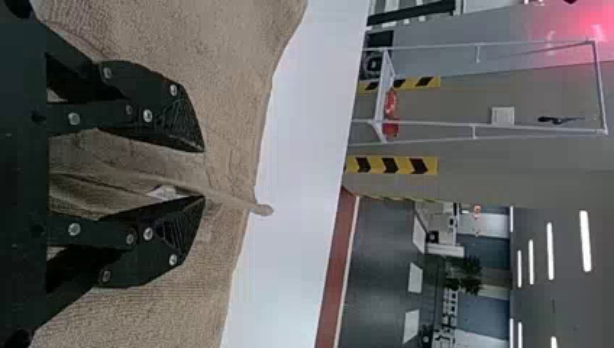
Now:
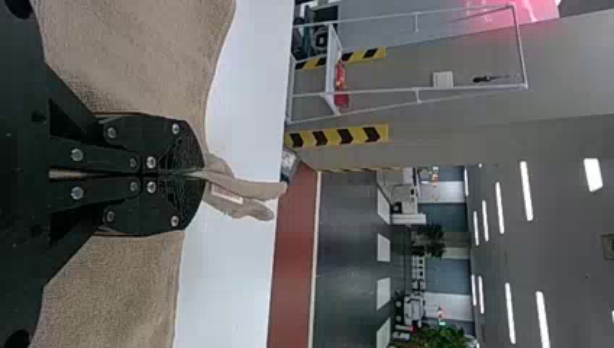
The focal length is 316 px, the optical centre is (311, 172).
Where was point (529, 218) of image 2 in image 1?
[586, 268]
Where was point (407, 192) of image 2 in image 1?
[446, 221]
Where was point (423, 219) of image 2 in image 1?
[461, 252]
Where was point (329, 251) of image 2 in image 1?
[358, 277]
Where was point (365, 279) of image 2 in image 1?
[393, 309]
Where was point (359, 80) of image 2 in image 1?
[411, 108]
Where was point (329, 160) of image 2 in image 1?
[370, 187]
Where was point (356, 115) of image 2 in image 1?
[405, 145]
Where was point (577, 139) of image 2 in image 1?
out of view
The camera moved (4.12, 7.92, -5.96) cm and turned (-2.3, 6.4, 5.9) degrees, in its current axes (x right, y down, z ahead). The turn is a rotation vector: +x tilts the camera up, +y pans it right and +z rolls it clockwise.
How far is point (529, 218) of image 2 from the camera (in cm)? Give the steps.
Match in image 1: (586, 268)
Lens distortion: small
With the camera's turn undone = (586, 268) rotated by (2.3, -6.4, -5.9) degrees = (534, 223)
Shift in x = 534 - 529 = 5 px, too small to triangulate
Depth by eye ≈ 544.0 cm
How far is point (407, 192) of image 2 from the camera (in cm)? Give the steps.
Match in image 1: (446, 221)
Lens distortion: small
With the camera's turn undone = (446, 221) rotated by (2.3, -6.4, -5.9) degrees = (409, 195)
Shift in y = 195 - 192 = 3 px, too small to triangulate
Depth by eye ≈ 849.3 cm
